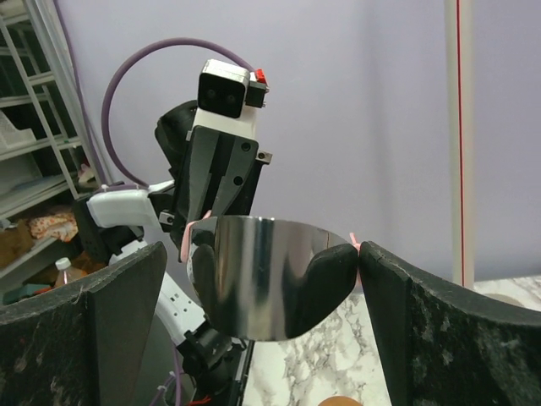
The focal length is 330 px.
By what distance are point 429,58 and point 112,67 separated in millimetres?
655

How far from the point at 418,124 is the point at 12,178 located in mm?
2855

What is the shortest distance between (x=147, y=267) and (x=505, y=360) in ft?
0.388

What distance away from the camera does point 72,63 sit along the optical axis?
709 millimetres

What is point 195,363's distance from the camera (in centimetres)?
56.7

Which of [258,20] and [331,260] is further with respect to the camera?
[258,20]

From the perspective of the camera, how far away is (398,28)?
2.024ft

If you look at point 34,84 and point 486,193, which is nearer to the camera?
point 486,193

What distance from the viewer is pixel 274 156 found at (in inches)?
29.29

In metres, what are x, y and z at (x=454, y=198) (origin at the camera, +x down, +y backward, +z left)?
(-0.008, -0.388, -0.214)

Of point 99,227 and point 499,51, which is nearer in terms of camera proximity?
point 99,227

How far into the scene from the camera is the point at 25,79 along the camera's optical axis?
2176 mm

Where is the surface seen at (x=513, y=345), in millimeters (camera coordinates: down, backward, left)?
(24, -55, -41)

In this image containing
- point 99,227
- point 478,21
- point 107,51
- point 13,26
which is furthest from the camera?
point 13,26

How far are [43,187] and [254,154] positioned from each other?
2.665m

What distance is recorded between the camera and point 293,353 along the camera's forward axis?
67.6 cm

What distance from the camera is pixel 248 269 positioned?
0.390ft

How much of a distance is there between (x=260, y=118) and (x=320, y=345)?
1.618 ft

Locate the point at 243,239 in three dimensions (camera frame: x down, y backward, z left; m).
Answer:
(0.012, -0.120, 0.011)

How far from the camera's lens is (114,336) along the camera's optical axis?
0.343 ft

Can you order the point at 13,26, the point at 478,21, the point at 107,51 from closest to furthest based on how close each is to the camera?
the point at 478,21 < the point at 107,51 < the point at 13,26

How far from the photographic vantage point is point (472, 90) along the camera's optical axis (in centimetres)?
33.9

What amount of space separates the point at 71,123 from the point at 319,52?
7.630 feet
